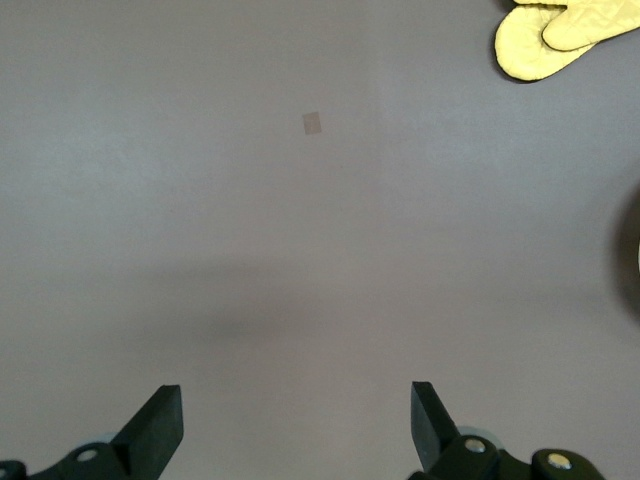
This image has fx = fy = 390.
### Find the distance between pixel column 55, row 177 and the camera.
Maybe 59.3 centimeters.

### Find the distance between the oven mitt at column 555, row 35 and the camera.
Maybe 49.6 centimeters.

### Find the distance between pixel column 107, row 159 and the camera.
Maybe 58.4 centimeters.

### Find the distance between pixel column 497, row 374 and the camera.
Maybe 59.2 centimeters.

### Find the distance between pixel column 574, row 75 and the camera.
Maybe 52.5 centimeters.

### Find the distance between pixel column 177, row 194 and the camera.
Maybe 58.5 centimeters.

